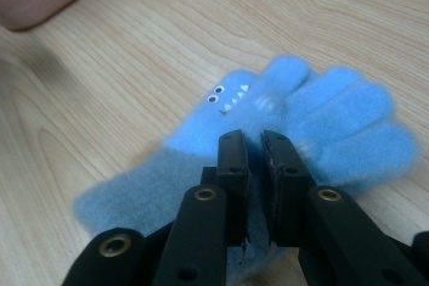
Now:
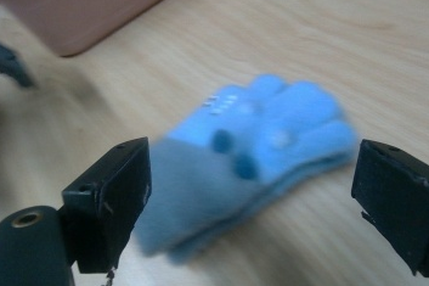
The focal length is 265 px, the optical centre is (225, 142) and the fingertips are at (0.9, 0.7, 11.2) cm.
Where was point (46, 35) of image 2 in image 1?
out of view
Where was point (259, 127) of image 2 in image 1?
[283, 133]
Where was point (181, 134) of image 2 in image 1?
[184, 142]
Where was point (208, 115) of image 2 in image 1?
[215, 113]
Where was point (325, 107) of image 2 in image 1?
[367, 106]
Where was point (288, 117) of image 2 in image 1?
[321, 119]
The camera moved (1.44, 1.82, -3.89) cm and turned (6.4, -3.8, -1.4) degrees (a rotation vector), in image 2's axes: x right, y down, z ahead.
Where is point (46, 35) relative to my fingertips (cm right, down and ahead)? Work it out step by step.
In image 1: out of view, so can't triangulate
Depth by eye: about 23.7 cm
Right of the camera: about -16.2 cm
Down from the camera: about -9.6 cm
From the fingertips = (right, down, depth) - fingertips = (-16.2, -9.6, 23.7) - (0.9, 0.7, 11.2) = (-17.1, -10.3, 12.5) cm
Between the fingers? no
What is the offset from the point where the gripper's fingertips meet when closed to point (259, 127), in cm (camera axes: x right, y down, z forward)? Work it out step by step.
In image 1: (283, 133)
Lens distortion: small
Corrected for the turn = (283, 133) rotated by (-6.4, 3.8, 1.4) degrees = (302, 164)
Parallax in x = 302 - 259 = 43 px
Pixels from centre = 302 - 225 = 77 px
Depth = (focal length * move right - pixels from centre * move ahead) / parallax = (265 * 1.44 - 77 * (-3.89)) / 43 = (381.6 - (-299.53)) / 43 = 681.13 / 43 = 15.8 cm
Right of the camera = (x - centre x) * depth / focal length = (259 - 225) * 15.8 / 265 = 2.0 cm
Down from the camera = (y - centre y) * depth / focal length = (127 - 142) * 15.8 / 265 = -0.9 cm
From the fingertips = (right, down, depth) - fingertips = (2.0, -0.9, 15.8) - (0.9, 0.7, 11.2) = (1.1, -1.6, 4.6) cm
Between the fingers? no
